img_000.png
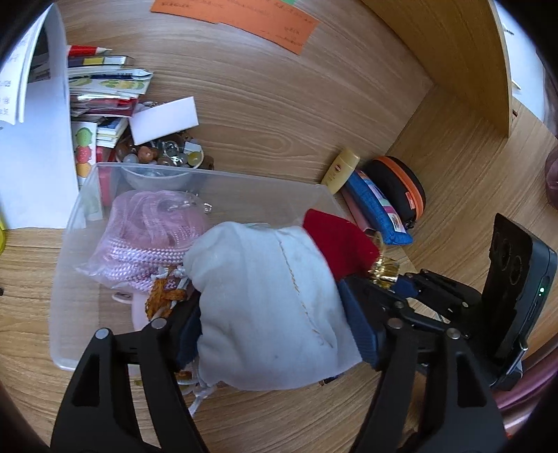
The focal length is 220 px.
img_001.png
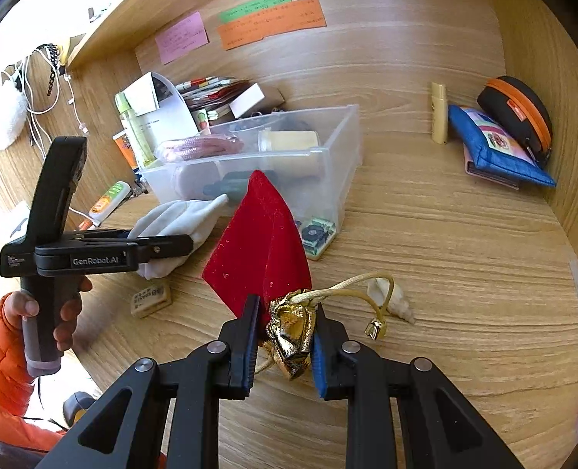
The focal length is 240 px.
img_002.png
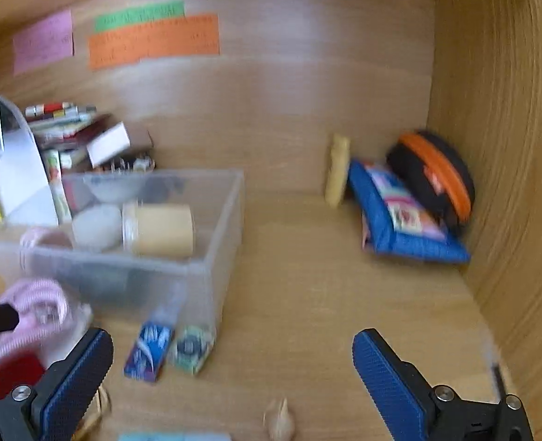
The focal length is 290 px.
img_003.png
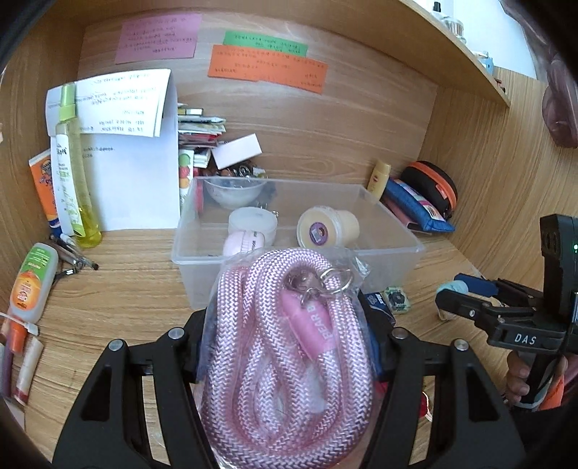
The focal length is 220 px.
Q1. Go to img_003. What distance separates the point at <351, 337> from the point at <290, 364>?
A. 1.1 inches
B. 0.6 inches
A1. A

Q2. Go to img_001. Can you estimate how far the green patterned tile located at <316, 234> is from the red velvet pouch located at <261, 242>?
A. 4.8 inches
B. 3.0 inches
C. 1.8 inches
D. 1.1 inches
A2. B

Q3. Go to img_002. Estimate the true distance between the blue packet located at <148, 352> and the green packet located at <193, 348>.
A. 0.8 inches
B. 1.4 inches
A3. B

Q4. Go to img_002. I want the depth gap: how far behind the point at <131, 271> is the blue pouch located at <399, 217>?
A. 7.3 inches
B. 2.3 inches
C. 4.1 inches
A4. C

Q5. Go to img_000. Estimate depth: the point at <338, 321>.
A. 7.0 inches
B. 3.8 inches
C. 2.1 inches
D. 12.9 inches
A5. B

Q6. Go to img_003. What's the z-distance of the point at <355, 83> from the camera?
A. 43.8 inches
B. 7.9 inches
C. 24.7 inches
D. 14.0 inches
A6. D

